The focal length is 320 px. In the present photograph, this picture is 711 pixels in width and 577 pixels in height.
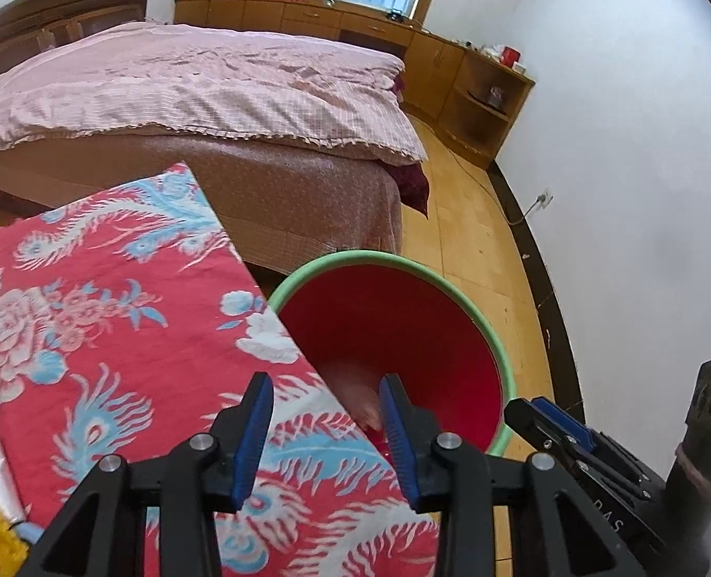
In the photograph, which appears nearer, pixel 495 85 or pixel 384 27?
pixel 495 85

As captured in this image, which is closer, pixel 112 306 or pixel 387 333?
pixel 112 306

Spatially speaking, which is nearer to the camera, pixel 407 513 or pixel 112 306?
pixel 407 513

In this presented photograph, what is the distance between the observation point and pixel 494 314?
1.16 meters

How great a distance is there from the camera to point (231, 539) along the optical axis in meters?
0.12

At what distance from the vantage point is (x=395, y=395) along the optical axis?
10.4 cm

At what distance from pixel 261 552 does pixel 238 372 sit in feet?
0.38

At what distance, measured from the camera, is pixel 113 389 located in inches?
6.11

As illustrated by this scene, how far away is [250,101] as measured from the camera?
1.953 feet

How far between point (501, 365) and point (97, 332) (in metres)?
0.35

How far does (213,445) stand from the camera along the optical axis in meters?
0.07

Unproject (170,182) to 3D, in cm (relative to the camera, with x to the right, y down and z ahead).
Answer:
(-20.1, -12.0, 29.7)

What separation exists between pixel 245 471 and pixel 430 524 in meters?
0.15

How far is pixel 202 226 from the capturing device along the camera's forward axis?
267 mm

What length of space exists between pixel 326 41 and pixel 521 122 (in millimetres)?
1349

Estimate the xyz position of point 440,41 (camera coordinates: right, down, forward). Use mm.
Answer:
(730, -2004, 1977)

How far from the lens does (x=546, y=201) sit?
137.5 centimetres

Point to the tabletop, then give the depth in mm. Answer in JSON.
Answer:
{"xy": [126, 319], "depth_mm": 188}
